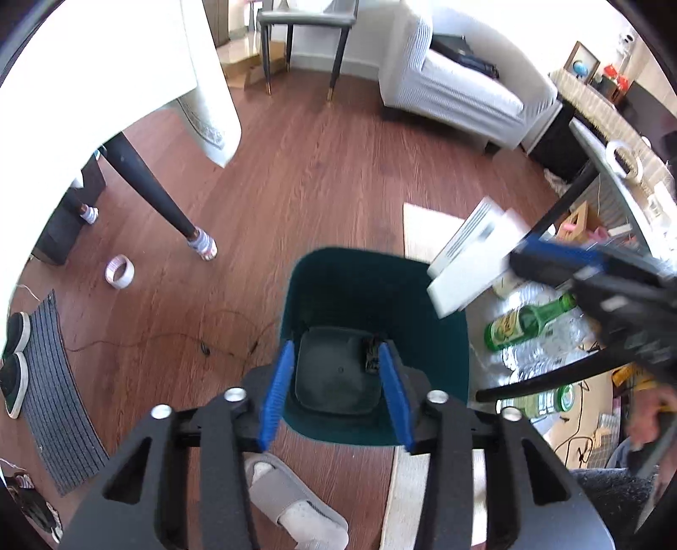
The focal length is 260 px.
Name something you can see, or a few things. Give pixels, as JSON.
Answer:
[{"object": "green glass bottle", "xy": [529, 324]}, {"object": "small dark scrap", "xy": [372, 356]}]

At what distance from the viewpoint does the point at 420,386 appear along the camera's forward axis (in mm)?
84

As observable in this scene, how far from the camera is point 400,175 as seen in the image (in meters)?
0.81

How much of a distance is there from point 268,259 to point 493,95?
1.04 meters

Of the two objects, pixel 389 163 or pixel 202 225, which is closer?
pixel 202 225

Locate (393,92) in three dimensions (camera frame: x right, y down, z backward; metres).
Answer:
(0.221, -0.730, -0.802)

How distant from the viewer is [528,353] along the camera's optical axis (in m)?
0.40

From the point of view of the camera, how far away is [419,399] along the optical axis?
0.08m

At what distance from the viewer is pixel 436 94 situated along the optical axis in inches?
29.76

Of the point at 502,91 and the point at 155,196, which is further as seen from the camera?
the point at 502,91

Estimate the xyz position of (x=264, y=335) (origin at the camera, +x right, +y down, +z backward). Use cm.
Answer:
(-15.3, 11.7, -53.2)

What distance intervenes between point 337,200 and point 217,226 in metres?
0.34

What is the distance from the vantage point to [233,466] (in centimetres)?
4.6

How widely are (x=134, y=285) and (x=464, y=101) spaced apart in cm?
126.7

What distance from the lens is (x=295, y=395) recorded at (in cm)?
47.5

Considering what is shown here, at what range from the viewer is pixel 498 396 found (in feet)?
1.14

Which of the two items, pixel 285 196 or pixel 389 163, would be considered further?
pixel 389 163

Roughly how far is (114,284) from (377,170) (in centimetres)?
86.6
